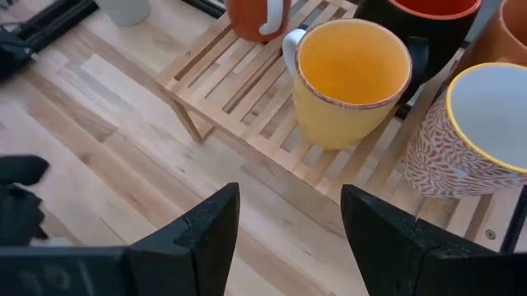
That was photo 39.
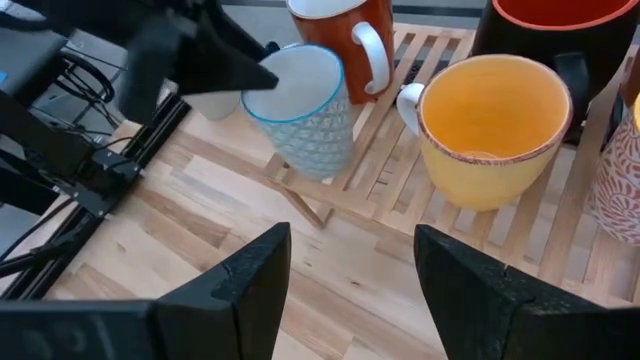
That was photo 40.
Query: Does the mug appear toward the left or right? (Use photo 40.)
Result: right
